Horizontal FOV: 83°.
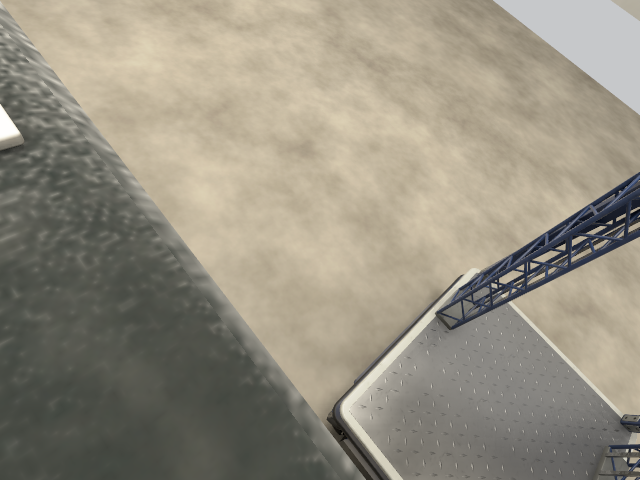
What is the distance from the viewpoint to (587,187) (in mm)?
1828

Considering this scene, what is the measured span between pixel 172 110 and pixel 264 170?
39.9 cm

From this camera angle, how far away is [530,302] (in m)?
1.325

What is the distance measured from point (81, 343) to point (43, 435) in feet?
0.104

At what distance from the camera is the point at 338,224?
1251 mm

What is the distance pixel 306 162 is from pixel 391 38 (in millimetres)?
1160

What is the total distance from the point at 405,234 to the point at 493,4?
8.136 feet

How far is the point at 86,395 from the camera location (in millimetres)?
132

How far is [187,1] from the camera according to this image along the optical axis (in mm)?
1646

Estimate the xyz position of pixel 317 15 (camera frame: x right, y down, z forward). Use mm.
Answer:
(-13, -1193, 1914)

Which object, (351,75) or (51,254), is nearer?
(51,254)

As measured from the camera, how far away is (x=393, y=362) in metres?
0.860

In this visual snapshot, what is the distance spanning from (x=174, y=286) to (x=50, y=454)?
0.232 ft

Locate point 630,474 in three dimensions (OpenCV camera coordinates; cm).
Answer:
(68.2, 51.5, 79.1)

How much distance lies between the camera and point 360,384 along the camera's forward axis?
32.02 inches

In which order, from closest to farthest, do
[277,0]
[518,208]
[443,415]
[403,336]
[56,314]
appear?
[56,314] < [443,415] < [403,336] < [518,208] < [277,0]

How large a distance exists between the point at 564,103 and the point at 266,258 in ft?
7.275

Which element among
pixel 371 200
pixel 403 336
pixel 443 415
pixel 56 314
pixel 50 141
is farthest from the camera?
pixel 371 200

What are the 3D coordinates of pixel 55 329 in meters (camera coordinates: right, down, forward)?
(-0.103, 0.035, 0.140)

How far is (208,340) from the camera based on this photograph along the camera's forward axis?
15.5cm

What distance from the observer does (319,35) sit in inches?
71.71

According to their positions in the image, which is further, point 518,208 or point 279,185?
point 518,208

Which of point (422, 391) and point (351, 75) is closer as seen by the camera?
point (422, 391)
